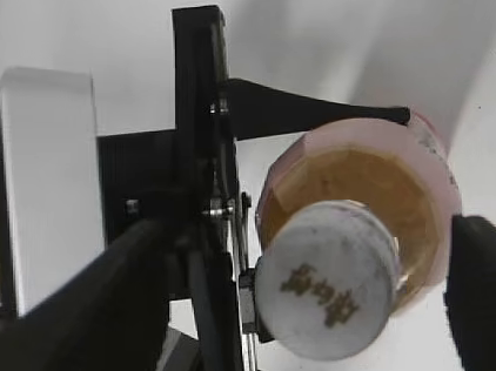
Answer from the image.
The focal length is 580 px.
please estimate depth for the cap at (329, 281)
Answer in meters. Around 0.116 m
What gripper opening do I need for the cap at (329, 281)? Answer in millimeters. Around 28 mm
